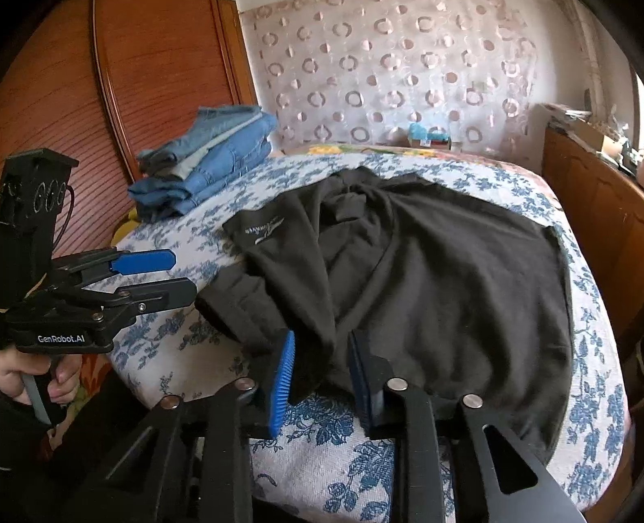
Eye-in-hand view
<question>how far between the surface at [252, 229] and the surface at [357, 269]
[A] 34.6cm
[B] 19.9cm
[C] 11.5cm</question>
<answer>C</answer>
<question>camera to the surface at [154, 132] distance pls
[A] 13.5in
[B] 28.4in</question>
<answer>B</answer>
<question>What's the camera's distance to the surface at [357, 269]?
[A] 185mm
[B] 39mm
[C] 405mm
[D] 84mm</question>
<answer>A</answer>
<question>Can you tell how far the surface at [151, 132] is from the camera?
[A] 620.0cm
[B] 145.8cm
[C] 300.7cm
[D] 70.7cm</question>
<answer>D</answer>
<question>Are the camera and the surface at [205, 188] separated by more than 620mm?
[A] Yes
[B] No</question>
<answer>B</answer>
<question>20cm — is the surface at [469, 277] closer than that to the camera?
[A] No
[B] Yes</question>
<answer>B</answer>
